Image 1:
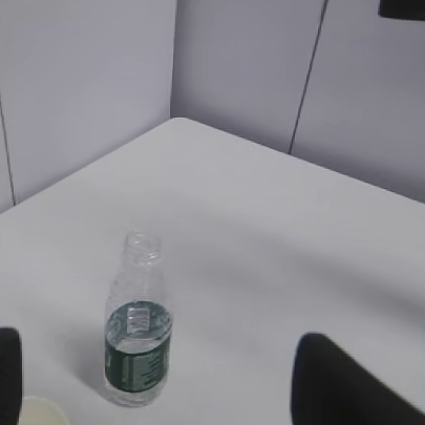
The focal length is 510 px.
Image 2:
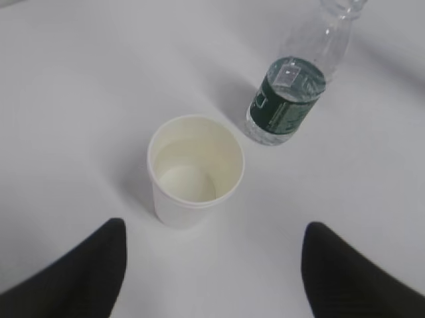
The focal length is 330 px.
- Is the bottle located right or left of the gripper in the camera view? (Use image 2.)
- right
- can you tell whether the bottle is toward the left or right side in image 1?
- left
